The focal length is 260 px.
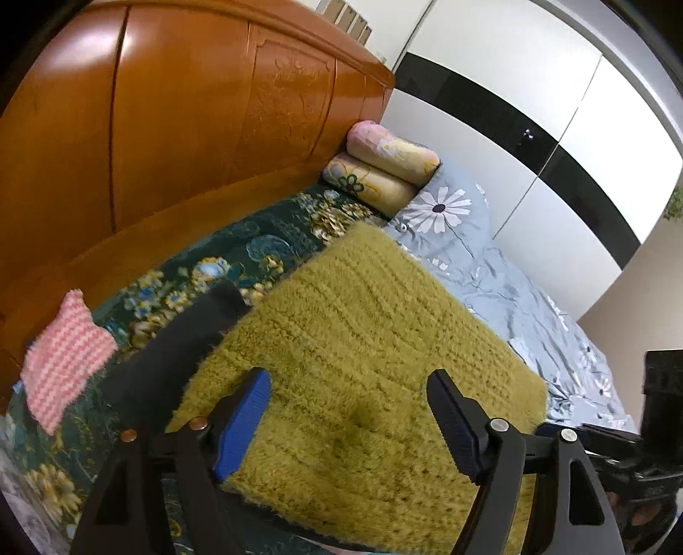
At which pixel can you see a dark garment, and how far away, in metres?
(188, 337), 0.206 metres

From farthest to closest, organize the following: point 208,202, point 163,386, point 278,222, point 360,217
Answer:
point 360,217 → point 278,222 → point 208,202 → point 163,386

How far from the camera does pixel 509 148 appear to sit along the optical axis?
3.717 feet

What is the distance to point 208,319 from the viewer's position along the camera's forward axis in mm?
233

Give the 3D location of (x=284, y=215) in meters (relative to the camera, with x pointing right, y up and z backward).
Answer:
(-0.169, 0.229, -0.682)

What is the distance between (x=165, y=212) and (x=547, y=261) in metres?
1.98

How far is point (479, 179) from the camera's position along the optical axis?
1.31m

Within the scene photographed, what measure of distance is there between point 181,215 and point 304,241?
1.019ft

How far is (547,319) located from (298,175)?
49.26 inches

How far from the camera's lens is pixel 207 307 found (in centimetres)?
24.2

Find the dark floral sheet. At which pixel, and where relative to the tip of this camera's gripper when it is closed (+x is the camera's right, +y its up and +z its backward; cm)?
[239, 256], offset (-23.2, 12.6, -40.5)

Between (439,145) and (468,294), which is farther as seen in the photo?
(439,145)

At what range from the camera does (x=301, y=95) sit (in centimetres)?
49.3

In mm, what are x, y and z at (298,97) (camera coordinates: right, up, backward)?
(-116, 488, -492)

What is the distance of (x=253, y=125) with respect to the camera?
1.431 ft

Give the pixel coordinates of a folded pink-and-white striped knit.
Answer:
[60, 363]

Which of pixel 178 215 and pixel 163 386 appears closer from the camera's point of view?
pixel 163 386

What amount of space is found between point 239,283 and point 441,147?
4.602 feet

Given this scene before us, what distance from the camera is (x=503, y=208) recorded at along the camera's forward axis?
4.408 feet

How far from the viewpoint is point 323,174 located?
0.84m
